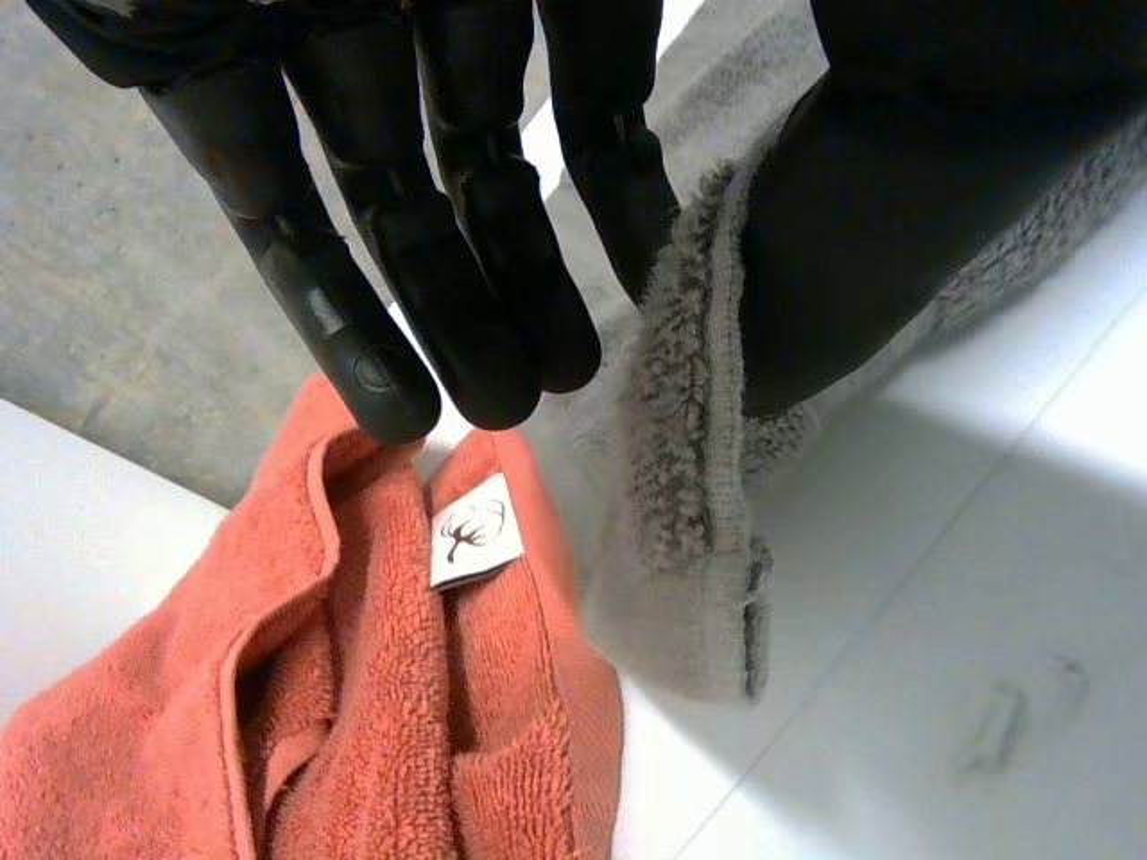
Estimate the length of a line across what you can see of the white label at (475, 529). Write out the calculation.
Actual size ≈ 3.2 cm
Edge pixels: (432, 543), (514, 517)
Size in pixels = √((514 − 432)² + (543 − 517)²) = 86 px
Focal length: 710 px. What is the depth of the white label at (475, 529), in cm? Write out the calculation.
Depth = focal length × actual size / size in pixels = 710 × 3.2 / 86 = 26.4 cm
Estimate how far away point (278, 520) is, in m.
0.26
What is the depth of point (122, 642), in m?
0.31
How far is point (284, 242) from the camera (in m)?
0.12
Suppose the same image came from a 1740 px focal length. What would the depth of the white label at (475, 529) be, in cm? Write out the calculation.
Depth = focal length × actual size / size in pixels = 1740 × 3.2 / 86 = 64.7 cm
